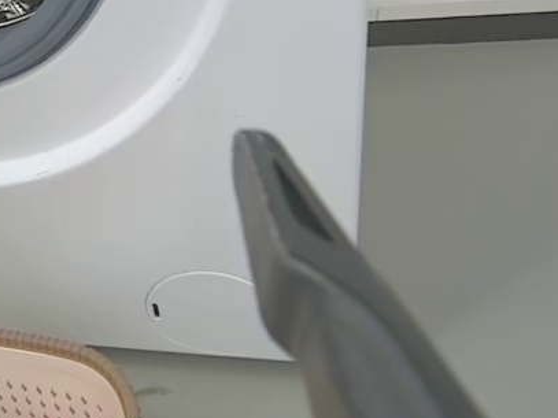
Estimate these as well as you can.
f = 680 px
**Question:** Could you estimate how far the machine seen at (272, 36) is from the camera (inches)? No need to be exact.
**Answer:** Approximately 16 in

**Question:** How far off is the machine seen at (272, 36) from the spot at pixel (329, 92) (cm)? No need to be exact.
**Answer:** Approximately 5 cm

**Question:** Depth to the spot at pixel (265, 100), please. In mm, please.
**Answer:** Approximately 450 mm

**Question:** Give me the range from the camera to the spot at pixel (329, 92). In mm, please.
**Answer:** Approximately 446 mm

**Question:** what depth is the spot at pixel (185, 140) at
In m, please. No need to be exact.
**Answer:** Approximately 0.47 m

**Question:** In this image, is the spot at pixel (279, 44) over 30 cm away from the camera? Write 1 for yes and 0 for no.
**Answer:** 1

